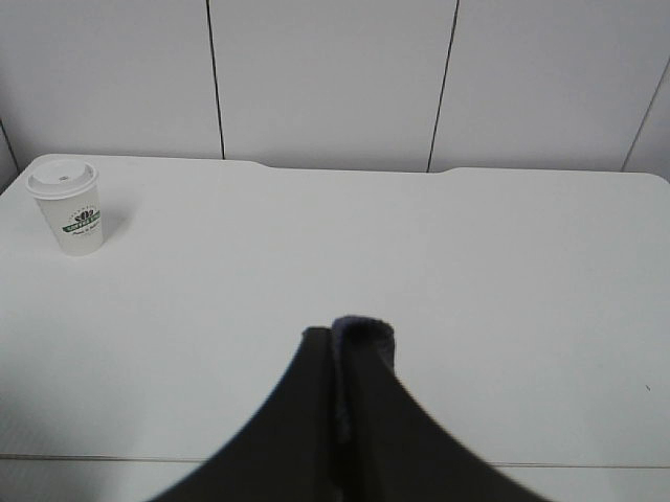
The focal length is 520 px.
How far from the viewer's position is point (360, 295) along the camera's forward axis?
2.371 feet

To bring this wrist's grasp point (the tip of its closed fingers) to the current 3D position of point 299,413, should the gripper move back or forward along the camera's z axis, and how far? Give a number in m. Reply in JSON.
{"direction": "back", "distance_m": 0.040}

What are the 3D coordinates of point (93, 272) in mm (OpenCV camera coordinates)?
(-341, 63, 741)

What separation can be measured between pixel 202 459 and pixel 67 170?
43.1 centimetres

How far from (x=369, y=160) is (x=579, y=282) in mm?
451

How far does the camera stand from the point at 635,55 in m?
0.916

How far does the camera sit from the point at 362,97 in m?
0.953

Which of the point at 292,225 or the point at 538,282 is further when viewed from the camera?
the point at 292,225

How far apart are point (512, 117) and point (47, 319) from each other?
83.8cm

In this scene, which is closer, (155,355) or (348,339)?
(348,339)

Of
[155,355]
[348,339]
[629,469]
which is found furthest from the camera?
[155,355]

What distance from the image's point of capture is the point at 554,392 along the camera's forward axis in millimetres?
604

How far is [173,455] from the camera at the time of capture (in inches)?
20.66

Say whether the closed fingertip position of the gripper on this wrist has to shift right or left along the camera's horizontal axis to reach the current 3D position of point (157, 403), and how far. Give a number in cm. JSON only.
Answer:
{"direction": "left", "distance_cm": 19.3}

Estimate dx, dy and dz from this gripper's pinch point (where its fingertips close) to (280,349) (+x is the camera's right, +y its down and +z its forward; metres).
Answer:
(-0.065, 0.119, 0.517)

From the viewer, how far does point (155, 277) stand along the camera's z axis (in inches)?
28.95

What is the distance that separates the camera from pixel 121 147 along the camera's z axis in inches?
40.10

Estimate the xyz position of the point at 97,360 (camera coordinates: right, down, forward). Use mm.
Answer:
(-278, 156, 615)

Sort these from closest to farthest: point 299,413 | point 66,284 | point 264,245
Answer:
point 299,413 → point 66,284 → point 264,245

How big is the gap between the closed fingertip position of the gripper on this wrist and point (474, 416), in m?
0.510

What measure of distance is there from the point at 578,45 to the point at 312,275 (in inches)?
24.15

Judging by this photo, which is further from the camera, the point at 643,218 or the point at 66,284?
the point at 643,218

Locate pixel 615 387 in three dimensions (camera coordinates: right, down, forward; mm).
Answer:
(332, 188, 614)

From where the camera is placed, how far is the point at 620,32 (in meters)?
0.891

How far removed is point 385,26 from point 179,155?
46.5 cm

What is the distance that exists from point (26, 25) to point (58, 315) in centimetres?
52.1

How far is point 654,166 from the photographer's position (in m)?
1.058
